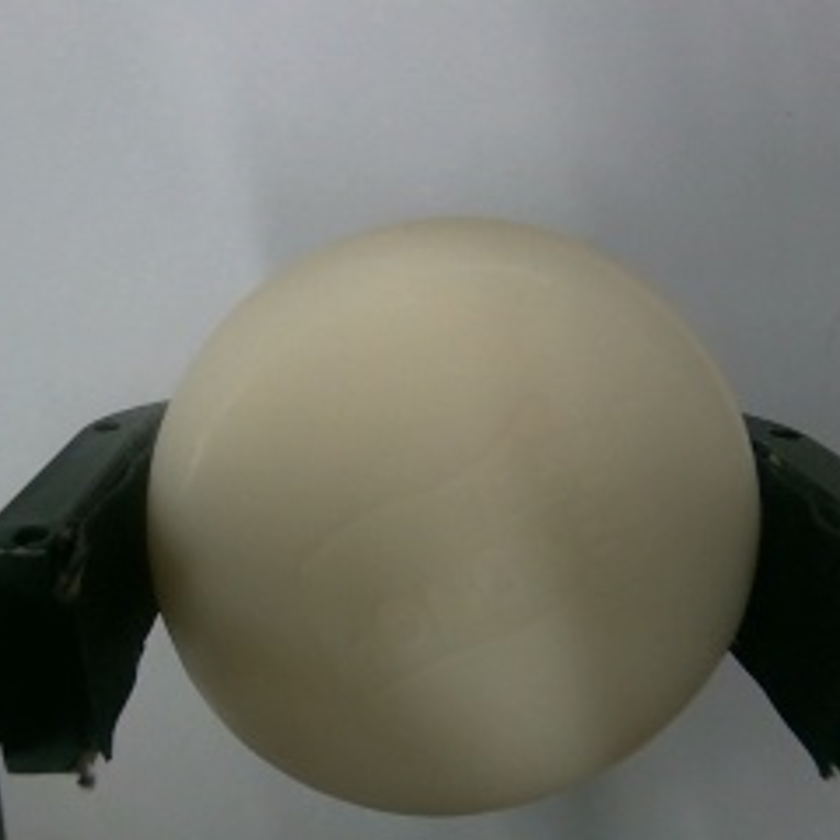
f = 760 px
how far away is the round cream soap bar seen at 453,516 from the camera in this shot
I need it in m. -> The camera is 0.067 metres from the round cream soap bar seen at 453,516.
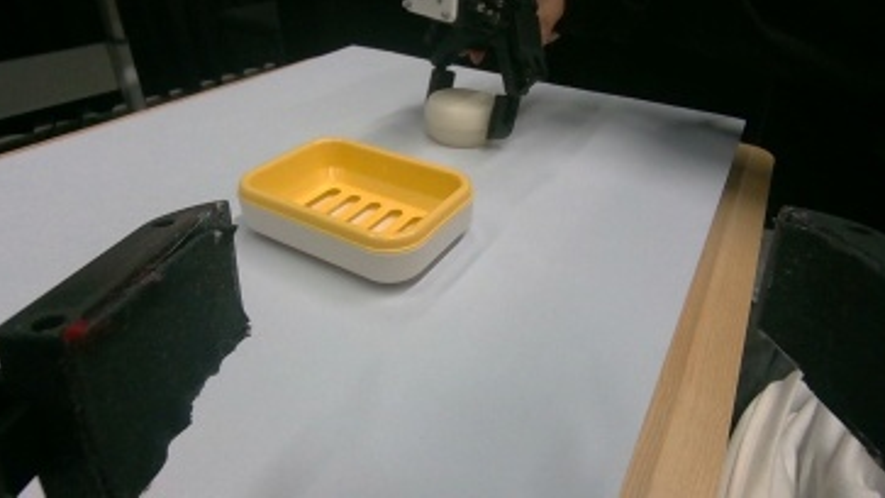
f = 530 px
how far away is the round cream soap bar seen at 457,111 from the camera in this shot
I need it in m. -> The camera is 0.447 metres from the round cream soap bar seen at 457,111.
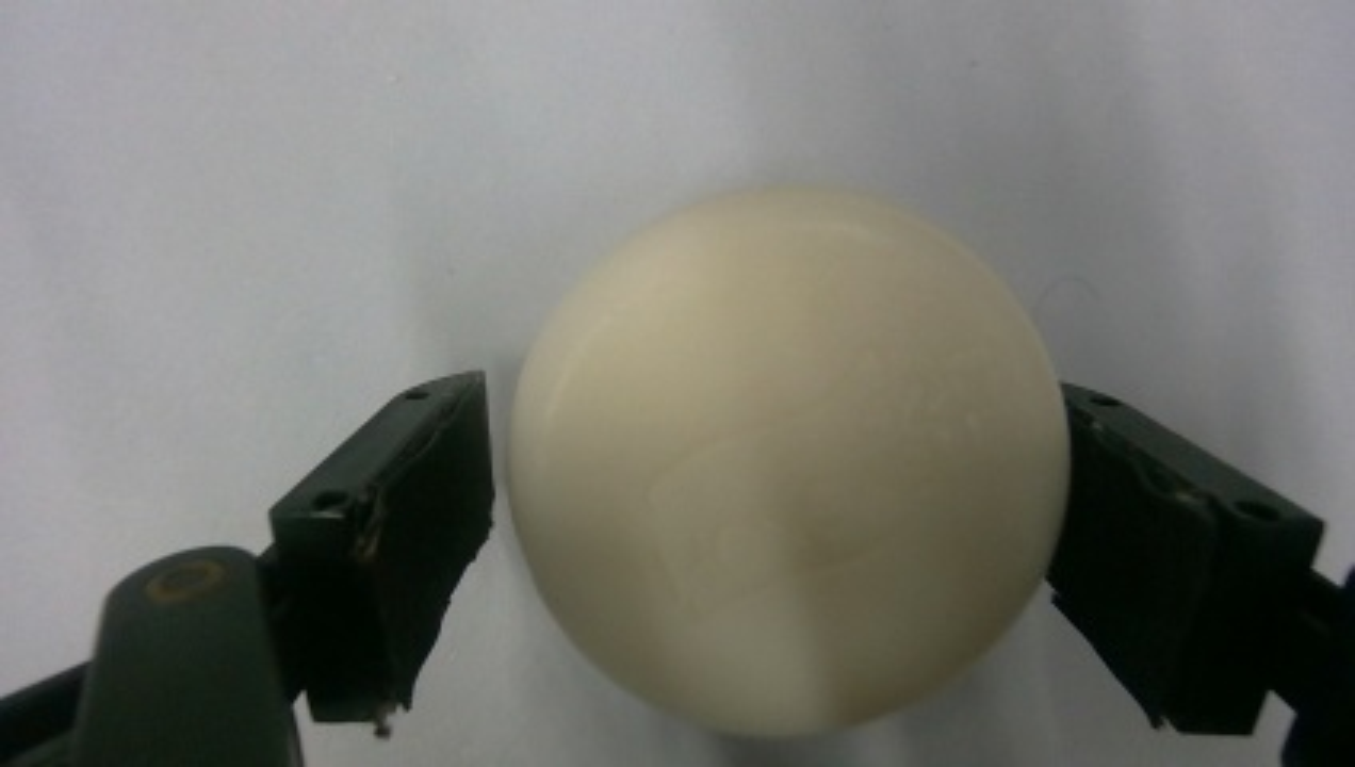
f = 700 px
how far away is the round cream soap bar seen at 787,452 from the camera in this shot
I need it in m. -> The camera is 0.075 metres from the round cream soap bar seen at 787,452.
